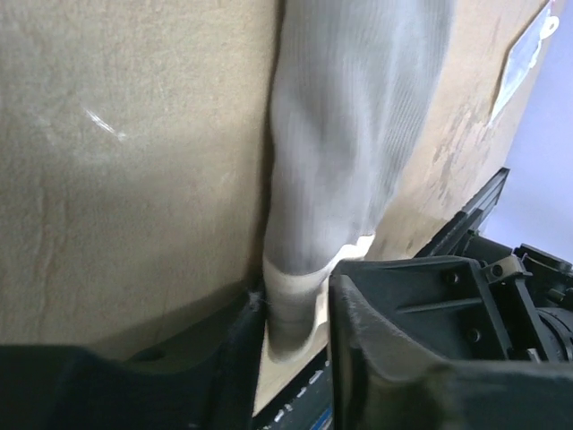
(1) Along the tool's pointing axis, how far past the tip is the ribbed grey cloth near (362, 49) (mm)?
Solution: 35
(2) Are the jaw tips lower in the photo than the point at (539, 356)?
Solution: no
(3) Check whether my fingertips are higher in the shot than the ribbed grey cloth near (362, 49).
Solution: no
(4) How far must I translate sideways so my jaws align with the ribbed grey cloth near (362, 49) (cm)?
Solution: right 1.9
